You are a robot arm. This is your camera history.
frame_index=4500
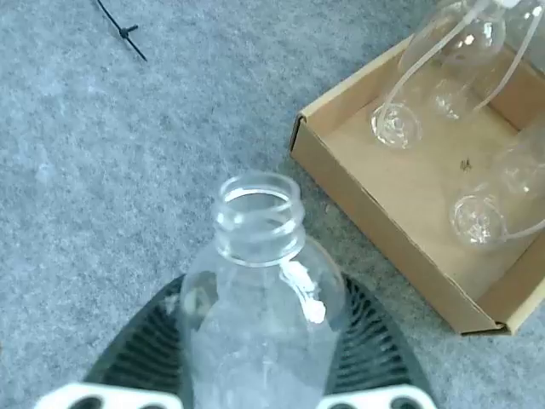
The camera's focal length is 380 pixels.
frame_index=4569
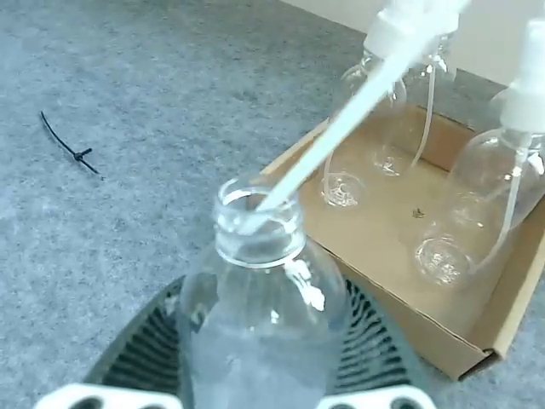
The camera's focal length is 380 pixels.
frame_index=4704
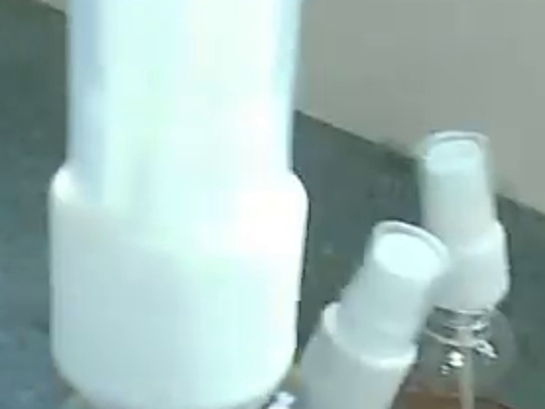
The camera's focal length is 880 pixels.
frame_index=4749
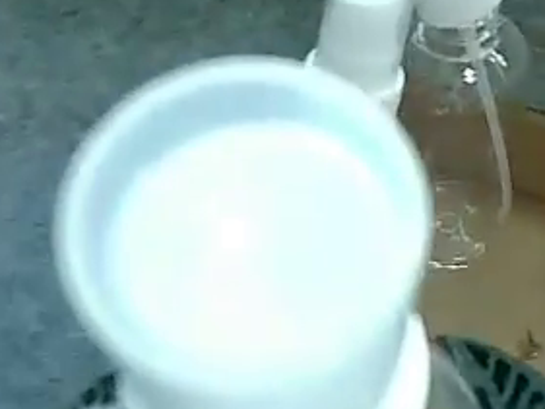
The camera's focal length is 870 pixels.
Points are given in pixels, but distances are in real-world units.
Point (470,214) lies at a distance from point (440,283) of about 26 mm.
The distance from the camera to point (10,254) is 330 mm.
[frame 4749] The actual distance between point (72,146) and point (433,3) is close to 190 mm.
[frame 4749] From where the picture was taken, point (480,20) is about 214 mm away.
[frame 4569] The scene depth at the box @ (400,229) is 260 mm.
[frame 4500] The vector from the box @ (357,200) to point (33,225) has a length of 179 mm.
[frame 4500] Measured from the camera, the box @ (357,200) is 212 mm away.
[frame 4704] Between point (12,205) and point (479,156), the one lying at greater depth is point (12,205).
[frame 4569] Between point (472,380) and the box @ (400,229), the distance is 98 mm.
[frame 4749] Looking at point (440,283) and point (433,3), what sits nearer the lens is point (433,3).
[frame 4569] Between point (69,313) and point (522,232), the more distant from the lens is point (522,232).
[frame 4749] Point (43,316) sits 312 mm from the camera.
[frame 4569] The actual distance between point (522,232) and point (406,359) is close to 222 mm.
